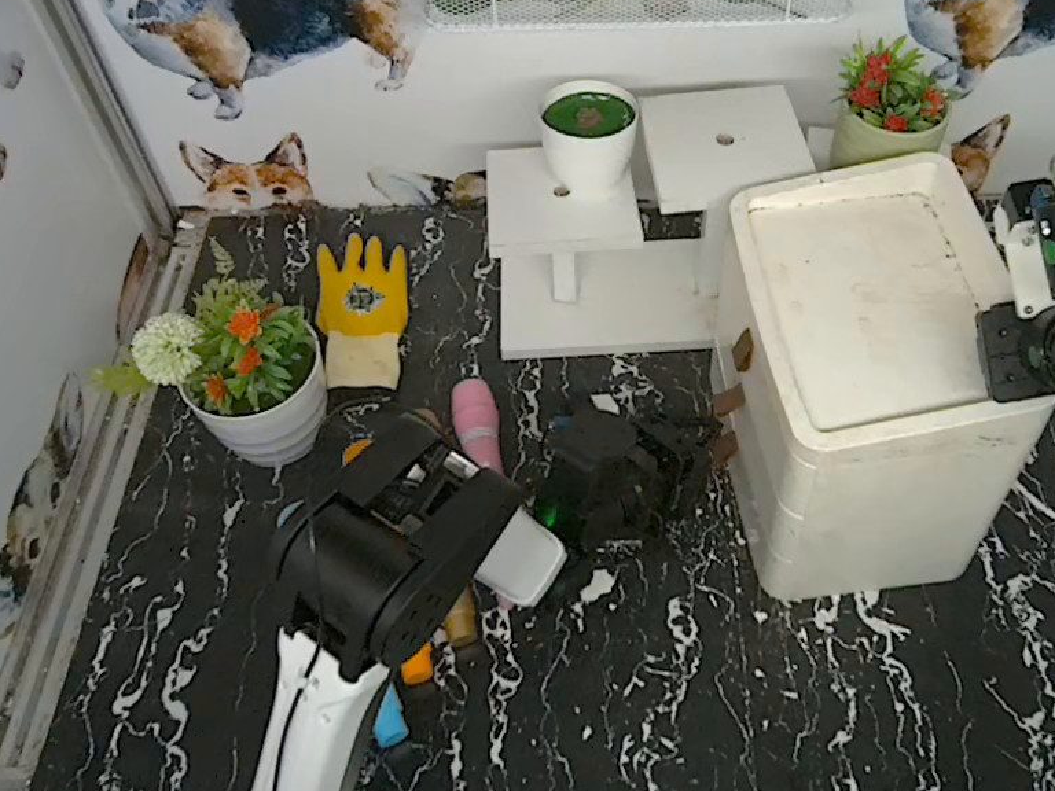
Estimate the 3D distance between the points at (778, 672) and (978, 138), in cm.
67.9
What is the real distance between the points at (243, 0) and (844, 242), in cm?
64.3
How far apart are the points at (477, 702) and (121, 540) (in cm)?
38.1
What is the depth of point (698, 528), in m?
0.974
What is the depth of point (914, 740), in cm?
84.7
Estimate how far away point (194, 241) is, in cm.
124.2
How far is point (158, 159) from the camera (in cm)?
120.6
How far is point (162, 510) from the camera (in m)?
0.989
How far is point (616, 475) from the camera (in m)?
0.818
